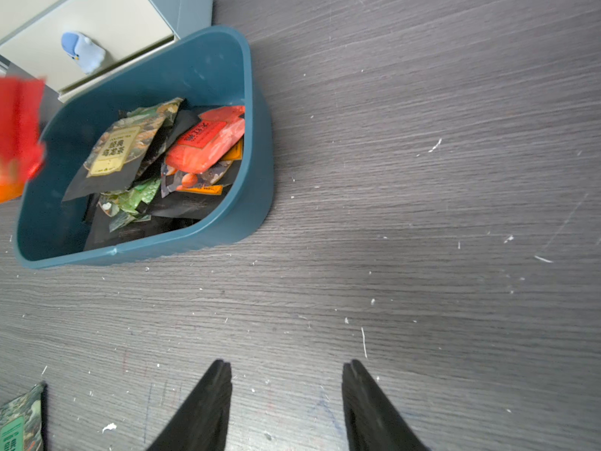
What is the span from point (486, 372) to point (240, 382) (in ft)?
0.508

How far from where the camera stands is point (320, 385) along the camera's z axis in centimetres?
16.5

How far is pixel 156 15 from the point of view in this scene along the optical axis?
8.45 inches

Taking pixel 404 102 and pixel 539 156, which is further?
pixel 404 102

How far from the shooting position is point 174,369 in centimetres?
20.3

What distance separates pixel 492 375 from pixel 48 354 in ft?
1.289

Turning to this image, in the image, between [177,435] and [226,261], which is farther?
[226,261]

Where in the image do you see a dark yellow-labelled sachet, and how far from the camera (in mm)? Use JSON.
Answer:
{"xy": [114, 150], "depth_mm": 206}

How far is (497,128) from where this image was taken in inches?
6.73

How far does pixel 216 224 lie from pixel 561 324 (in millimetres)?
195

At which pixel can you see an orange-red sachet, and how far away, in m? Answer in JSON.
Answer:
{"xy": [204, 146], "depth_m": 0.191}

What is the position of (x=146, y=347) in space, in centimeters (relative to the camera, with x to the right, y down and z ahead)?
(-13.6, 10.0, 21.8)

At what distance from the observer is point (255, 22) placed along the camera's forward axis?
11.25 inches

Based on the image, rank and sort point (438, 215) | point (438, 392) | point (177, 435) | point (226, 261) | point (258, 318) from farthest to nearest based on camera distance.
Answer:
point (226, 261) → point (258, 318) → point (438, 215) → point (438, 392) → point (177, 435)

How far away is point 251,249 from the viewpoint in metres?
0.208

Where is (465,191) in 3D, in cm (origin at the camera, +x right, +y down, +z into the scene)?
(10.7, -2.1, 16.7)

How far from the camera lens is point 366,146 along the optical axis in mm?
199

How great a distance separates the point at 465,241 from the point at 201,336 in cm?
20.2

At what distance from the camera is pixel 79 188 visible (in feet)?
0.657
